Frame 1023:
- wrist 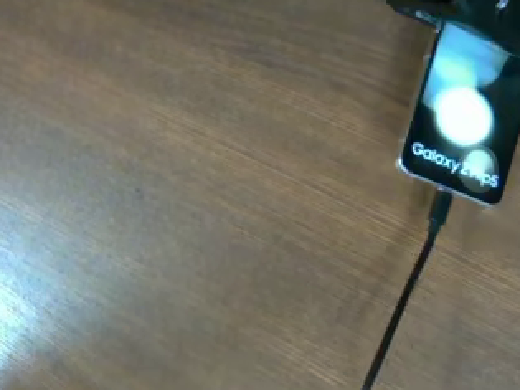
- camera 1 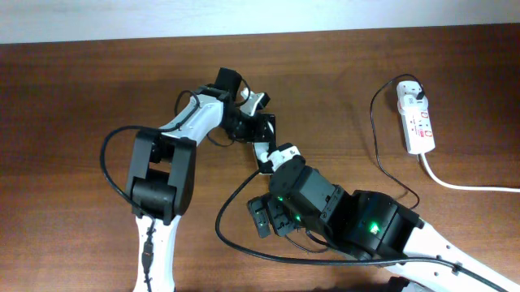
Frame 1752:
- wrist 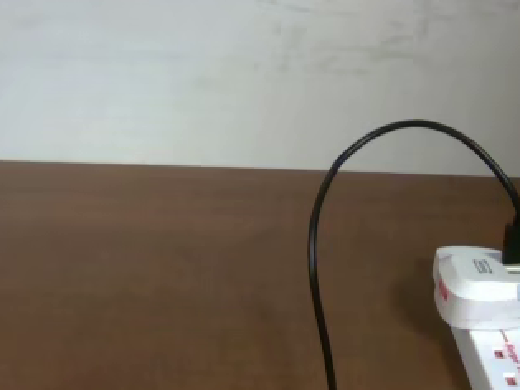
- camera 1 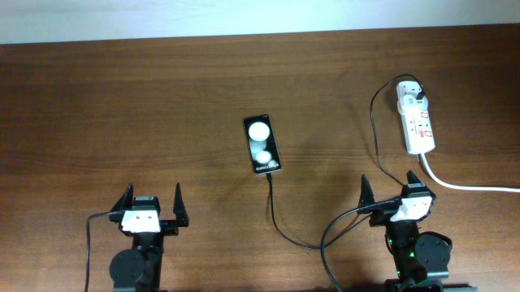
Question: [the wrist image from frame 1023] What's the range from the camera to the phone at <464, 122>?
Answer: 327mm

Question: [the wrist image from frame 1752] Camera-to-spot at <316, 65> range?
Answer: 576mm

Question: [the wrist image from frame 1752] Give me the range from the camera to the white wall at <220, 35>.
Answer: 567mm

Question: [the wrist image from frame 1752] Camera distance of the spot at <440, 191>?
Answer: 584mm

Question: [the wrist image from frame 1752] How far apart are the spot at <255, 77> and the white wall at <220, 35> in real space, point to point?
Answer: 55mm

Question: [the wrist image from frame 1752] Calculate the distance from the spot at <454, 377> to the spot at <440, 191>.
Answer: 286mm

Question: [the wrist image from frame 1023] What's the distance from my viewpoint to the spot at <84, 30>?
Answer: 420mm

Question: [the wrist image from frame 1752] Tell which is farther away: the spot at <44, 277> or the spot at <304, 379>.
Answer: the spot at <44, 277>

